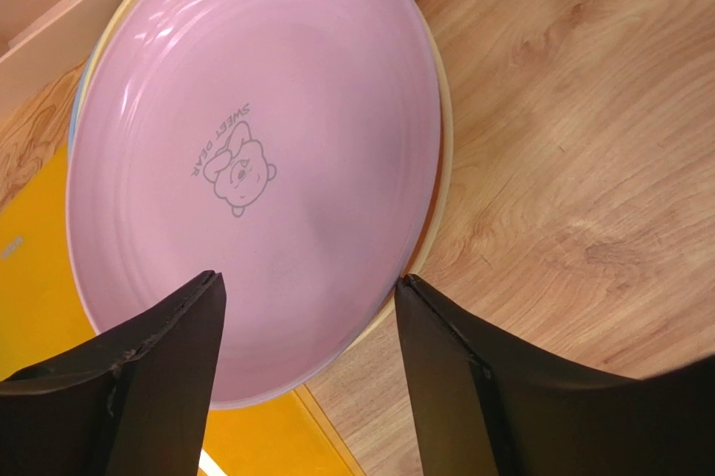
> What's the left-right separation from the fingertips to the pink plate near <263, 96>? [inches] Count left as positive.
0.8
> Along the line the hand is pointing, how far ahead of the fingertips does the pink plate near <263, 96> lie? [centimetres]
10.0
